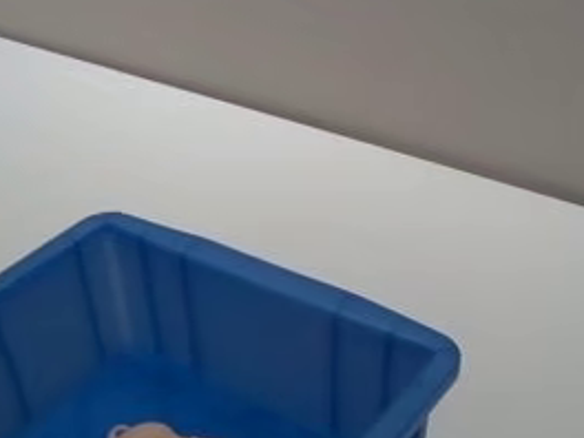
The distance from the camera to the box at [282, 343] is 0.351 m.
Comparing the point at [478, 100] with the point at [386, 315], the object at greater depth is the point at [478, 100].
The camera sees the point at [516, 36] at a depth of 0.502 m.
The z-distance from the camera to the point at [3, 226] is 0.515 m.
The depth of the point at [164, 306] is 0.385 m.
The estimated depth of the point at [565, 180] from the camera is 0.524 m.
